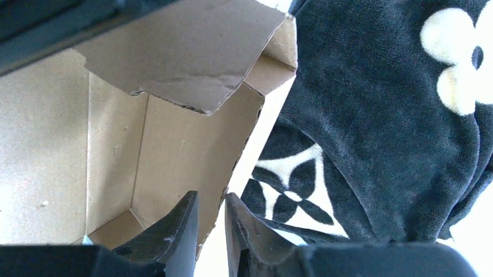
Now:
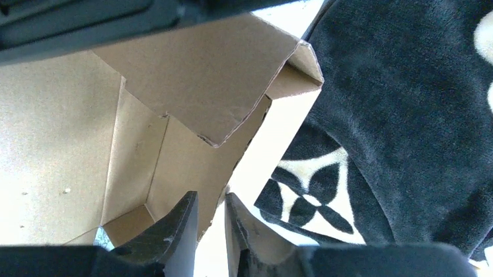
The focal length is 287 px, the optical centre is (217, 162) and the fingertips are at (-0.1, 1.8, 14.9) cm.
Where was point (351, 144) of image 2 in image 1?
[325, 140]
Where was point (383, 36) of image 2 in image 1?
[344, 39]
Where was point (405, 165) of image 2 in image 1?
[374, 156]
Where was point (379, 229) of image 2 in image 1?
[356, 218]
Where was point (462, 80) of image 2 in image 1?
[414, 76]
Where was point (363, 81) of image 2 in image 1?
[329, 81]
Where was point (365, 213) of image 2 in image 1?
[343, 204]
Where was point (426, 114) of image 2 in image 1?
[388, 107]
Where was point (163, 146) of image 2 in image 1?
[142, 148]
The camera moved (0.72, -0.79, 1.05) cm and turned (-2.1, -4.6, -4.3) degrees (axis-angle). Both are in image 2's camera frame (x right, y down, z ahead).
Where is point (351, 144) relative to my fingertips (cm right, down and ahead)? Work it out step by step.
Match in image 1: (325, 140)
Lens distortion: small
With the camera's turn undone = (325, 140) rotated by (2.1, 4.6, 4.3) degrees = (354, 138)
Disparity in y = 138 - 144 = -6 px, too small to triangulate
Depth by eye ~ 29.2 cm
Right of the camera ~ 13.8 cm
Down from the camera ~ -1.8 cm
From the fingertips = (right, down, depth) - fingertips = (13.8, -1.8, 29.2) - (-0.1, 1.8, 14.9) = (13.9, -3.6, 14.3) cm
Between the fingers? no
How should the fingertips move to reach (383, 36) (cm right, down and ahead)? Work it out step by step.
Match in image 1: (344, 39)
Lens distortion: small
With the camera's turn undone = (344, 39) rotated by (2.1, 4.6, 4.3) degrees = (385, 32)
Disparity in y = 32 - 36 = -4 px, too small to triangulate
Depth by eye ~ 27.1 cm
Right of the camera ~ 15.9 cm
Down from the camera ~ -12.1 cm
From the fingertips = (right, down, depth) - fingertips = (15.9, -12.1, 27.1) - (-0.1, 1.8, 14.9) = (16.0, -13.9, 12.2) cm
Between the fingers? no
